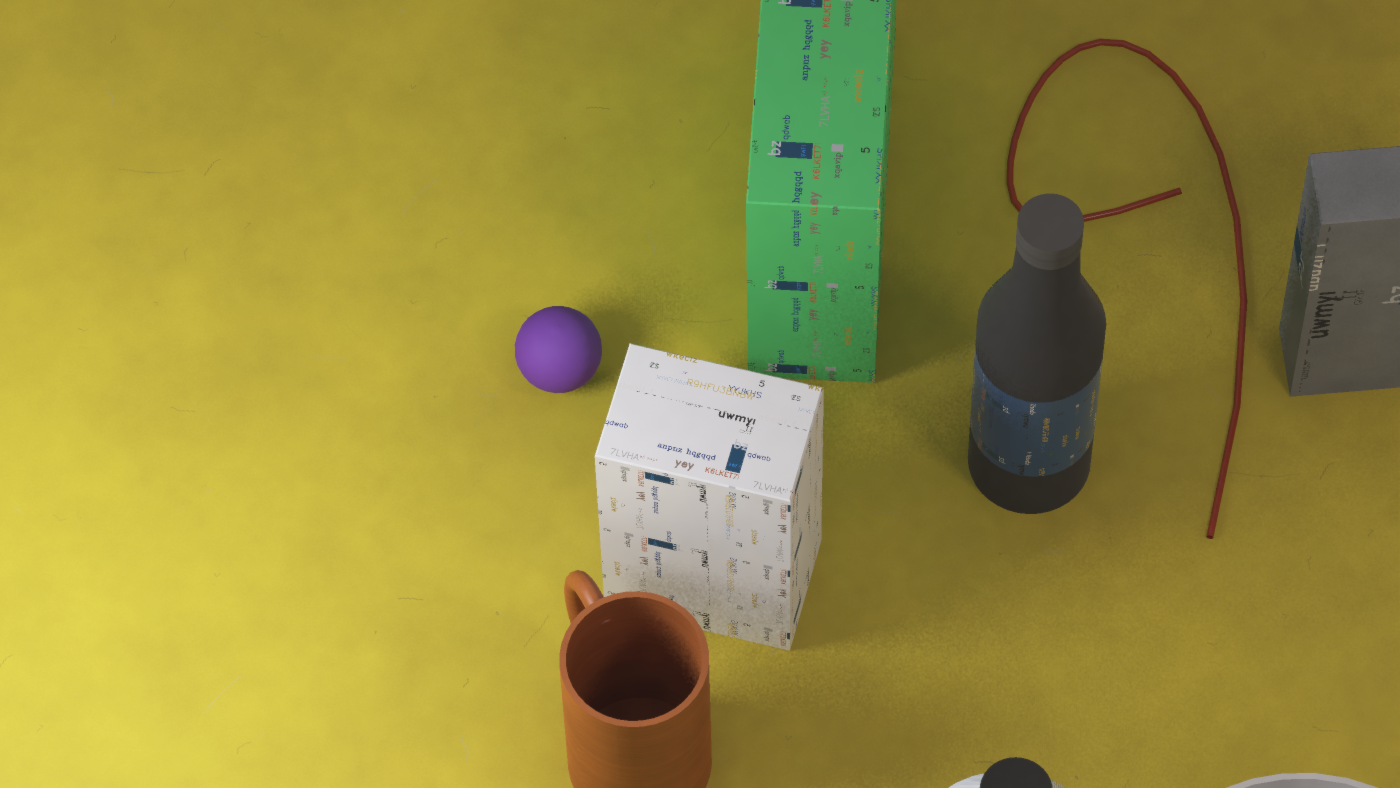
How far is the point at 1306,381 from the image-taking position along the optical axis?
2.586 metres

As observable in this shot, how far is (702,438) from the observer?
241.4 cm

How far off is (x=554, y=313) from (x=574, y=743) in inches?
9.43

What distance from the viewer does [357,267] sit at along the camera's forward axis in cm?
264.1

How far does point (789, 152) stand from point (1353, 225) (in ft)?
0.864

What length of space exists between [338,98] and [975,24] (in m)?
0.326

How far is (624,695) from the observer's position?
2.519 meters

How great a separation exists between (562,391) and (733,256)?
0.120m

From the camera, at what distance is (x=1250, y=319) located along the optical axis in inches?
103.17

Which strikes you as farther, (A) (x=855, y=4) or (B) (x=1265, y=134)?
(B) (x=1265, y=134)

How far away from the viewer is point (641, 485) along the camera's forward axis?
242.5cm

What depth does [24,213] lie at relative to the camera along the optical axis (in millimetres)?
2658

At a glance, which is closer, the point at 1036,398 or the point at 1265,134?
the point at 1036,398

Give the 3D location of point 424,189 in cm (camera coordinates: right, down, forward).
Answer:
(-13.8, -10.3, 266.2)

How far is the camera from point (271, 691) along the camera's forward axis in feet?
8.307

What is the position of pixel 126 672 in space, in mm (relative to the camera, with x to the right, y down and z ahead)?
(-274, 133, 2538)
